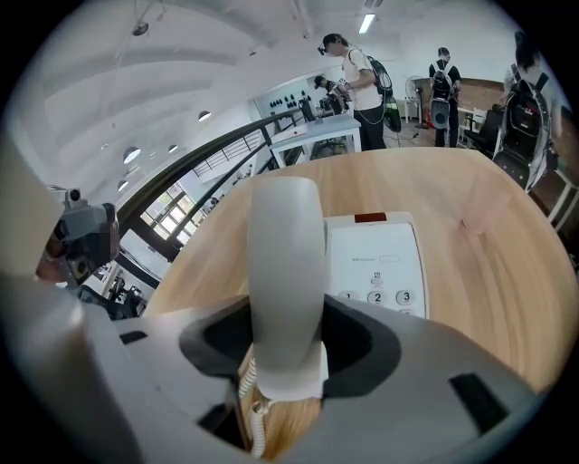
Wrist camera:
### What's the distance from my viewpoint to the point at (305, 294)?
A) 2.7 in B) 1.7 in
A) 2.7 in

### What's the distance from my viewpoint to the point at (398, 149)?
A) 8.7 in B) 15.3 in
B) 15.3 in

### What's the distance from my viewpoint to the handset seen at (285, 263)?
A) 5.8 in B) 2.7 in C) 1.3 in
B) 2.7 in

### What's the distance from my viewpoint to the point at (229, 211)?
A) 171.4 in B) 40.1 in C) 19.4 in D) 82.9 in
C) 19.4 in

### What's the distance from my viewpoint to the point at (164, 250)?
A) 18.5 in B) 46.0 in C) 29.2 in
A) 18.5 in

